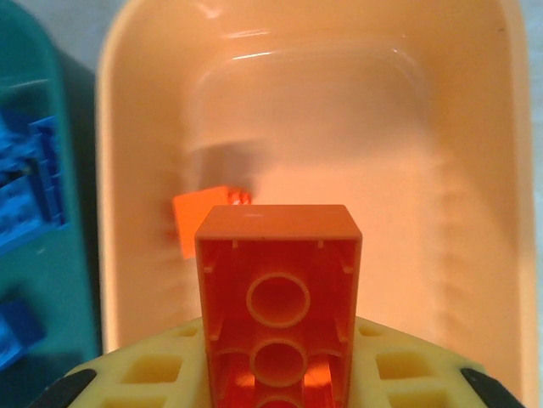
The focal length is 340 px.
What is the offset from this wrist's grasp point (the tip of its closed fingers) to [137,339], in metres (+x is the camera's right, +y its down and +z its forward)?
(-0.062, 0.025, 0.059)

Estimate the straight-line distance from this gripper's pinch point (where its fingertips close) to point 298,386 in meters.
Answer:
0.023

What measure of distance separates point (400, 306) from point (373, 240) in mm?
38

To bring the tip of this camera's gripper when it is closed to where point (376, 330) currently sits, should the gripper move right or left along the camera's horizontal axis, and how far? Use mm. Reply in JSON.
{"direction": "right", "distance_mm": 25}

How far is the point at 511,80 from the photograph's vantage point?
115 millimetres

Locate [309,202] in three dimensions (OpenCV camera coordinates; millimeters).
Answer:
(21, -3, 187)

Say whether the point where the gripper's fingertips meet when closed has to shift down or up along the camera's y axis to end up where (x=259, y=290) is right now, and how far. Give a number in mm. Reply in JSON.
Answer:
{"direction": "up", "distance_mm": 19}

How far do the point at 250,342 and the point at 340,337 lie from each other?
0.060ft

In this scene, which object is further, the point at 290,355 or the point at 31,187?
the point at 31,187

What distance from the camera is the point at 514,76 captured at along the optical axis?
4.51 inches

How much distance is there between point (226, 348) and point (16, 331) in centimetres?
20.2

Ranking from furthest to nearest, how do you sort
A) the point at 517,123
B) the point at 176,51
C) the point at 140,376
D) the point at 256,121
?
the point at 256,121, the point at 176,51, the point at 517,123, the point at 140,376

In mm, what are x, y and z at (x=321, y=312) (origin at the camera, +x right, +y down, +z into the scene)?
(10, 22, 69)

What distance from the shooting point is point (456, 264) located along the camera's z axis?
16.2 centimetres

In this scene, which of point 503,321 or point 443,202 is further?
point 443,202

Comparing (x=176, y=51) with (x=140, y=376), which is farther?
(x=176, y=51)

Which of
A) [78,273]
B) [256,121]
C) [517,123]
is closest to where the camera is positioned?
[517,123]

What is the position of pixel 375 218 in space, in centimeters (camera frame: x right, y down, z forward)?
(5.6, 0.6, 18.2)

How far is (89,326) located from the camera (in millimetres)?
139

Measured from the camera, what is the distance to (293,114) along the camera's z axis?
0.616 ft

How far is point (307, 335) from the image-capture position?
0.069 metres

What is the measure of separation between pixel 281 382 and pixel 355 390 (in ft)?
0.054

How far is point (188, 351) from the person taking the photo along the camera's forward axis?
0.231 ft

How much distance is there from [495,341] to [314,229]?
0.374 feet

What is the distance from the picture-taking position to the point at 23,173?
21.6cm

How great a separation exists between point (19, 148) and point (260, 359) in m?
0.204

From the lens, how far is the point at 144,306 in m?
0.158
